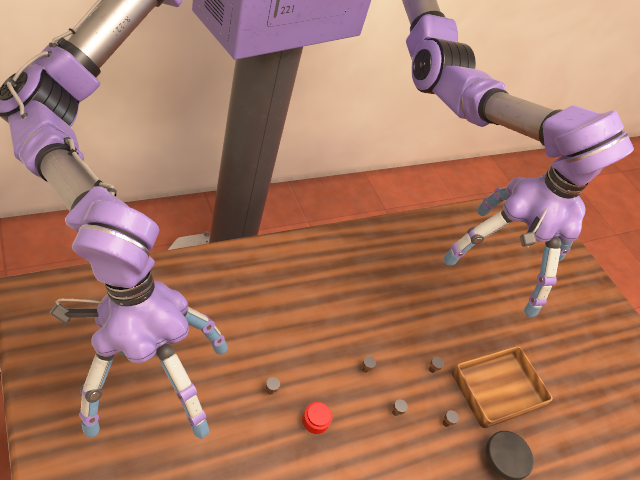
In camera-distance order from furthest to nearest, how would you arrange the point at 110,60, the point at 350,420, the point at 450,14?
the point at 450,14
the point at 110,60
the point at 350,420

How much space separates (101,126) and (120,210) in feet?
4.726

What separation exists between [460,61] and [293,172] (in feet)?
4.971

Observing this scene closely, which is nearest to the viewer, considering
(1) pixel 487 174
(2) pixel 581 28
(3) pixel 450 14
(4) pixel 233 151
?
(4) pixel 233 151

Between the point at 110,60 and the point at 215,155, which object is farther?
the point at 215,155

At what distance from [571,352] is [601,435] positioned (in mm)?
191

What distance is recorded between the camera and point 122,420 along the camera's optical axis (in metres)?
1.016

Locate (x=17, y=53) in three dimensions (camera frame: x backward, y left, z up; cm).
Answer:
(-169.8, 86.5, 53.3)

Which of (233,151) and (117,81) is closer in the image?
(233,151)

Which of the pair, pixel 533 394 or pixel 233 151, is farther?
pixel 233 151

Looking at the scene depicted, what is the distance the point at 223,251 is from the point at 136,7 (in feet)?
1.699

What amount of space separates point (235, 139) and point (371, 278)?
518 millimetres

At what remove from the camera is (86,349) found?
1081 mm

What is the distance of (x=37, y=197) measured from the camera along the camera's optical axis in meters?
2.145

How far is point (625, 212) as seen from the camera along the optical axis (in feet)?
9.991

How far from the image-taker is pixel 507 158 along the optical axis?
10.172 ft

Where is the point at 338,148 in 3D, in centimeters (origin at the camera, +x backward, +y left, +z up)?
(-257.3, -8.0, 39.7)

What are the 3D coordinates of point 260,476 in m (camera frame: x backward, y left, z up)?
(-1.011, 0.101, -0.403)

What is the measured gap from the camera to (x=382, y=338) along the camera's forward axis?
1246 mm

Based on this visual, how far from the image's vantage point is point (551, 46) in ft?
8.469

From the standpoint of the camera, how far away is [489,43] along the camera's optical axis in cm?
241.6

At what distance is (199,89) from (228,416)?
1.310 metres

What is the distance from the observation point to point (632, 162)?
3352mm
